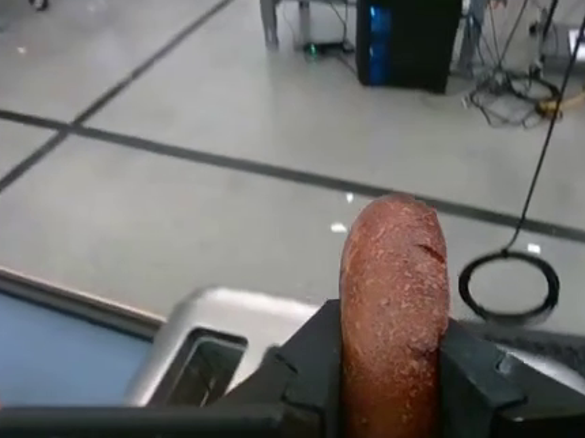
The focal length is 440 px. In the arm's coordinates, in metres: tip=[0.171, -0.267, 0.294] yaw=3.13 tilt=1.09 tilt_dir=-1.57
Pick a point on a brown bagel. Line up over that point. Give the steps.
Brown bagel: at (392, 332)
Spot straight below the gripper: (373, 313)
Error right in the image ≈ 0.002 m
Error up in the image ≈ -0.018 m
Image right, in the arm's axes = (cos(yaw), sin(yaw)) = (cos(3.13), sin(3.13)) = (-1.000, 0.012)
Image up, in the arm's axes = (-sin(yaw), cos(yaw)) = (-0.012, -1.000)
Move = error right × image right + error up × image up = 0.002 × (-1.000, 0.012) + (-0.018) × (-0.012, -1.000) = (-0.002, 0.018) m
Goal = tip + move = (0.171, -0.267) + (-0.002, 0.018) = (0.169, -0.249) m
Distance to move = √((-0.002)² + 0.018²) = 0.018 m
Lined up to begin with (within 0.02 m)? 0.018 < 0.02, so yes
